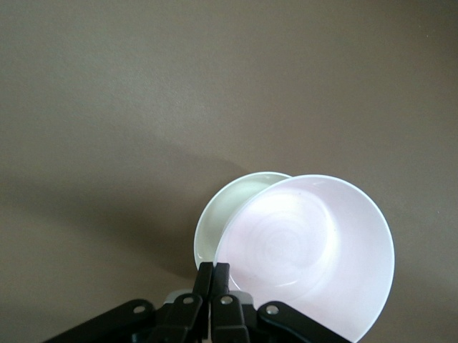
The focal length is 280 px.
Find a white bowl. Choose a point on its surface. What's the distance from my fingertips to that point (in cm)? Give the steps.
Where the fingertips would meet: pixel (213, 279), depth ~ 16.4 cm
White bowl: pixel (236, 193), depth ~ 25.6 cm
Ahead = object depth - fingertip depth = 25.6 - 16.4 = 9.2 cm
Right of the fingertips ~ 1.5 cm
Down from the fingertips ~ -4.5 cm
Straight-line distance = sqrt(ahead**2 + right**2 + down**2) = sqrt(9.2**2 + 1.5**2 + (-4.5)**2) = 10.4 cm
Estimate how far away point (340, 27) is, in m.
0.28
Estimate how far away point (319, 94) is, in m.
0.28
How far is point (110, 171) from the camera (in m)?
0.24
